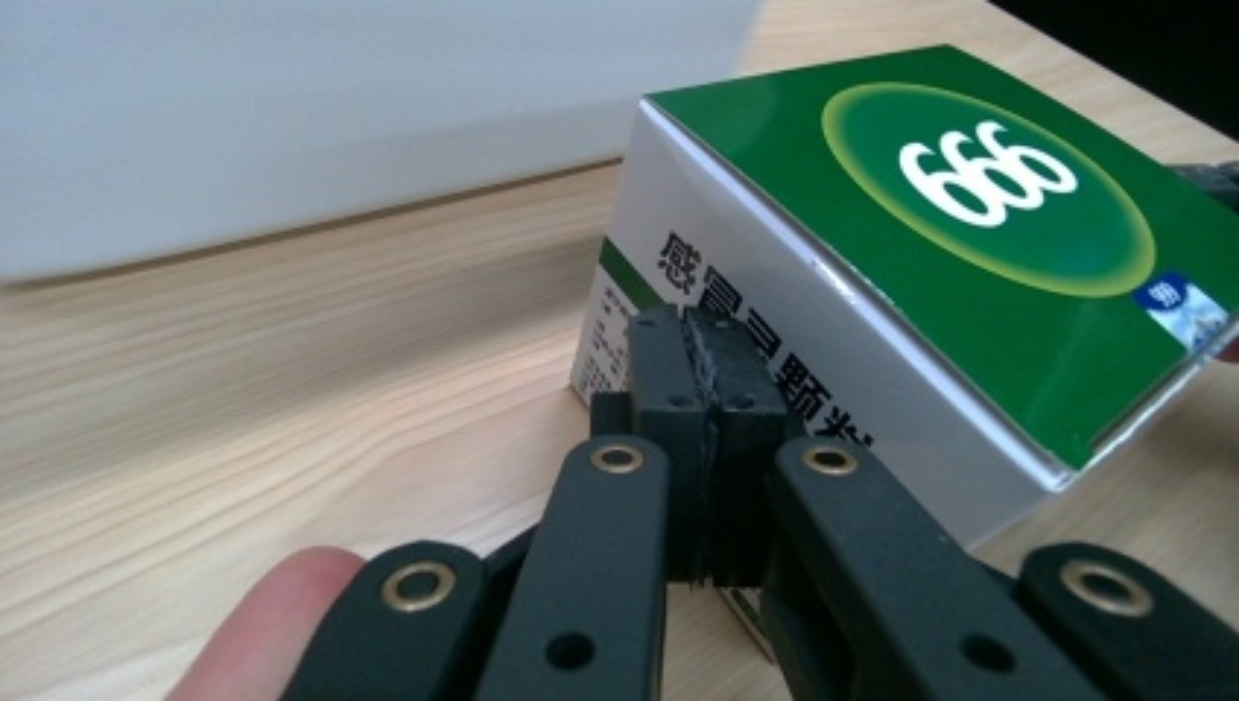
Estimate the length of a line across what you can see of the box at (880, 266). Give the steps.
Actual size ≈ 7.9 cm
Edge pixels: (623, 167), (1182, 382)
Size in pixels = √((1182 − 623)² + (382 − 167)²) = 599 px
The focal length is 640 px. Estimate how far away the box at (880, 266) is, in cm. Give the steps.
Distance = focal length × actual size ÷ size in pixels = 640 × 7.9 ÷ 599 = 8.4 cm
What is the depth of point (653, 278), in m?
0.10
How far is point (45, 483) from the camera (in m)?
0.12
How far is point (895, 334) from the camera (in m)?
0.07
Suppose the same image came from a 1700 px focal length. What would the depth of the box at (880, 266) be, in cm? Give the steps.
Distance = focal length × actual size ÷ size in pixels = 1700 × 7.9 ÷ 599 = 22.4 cm
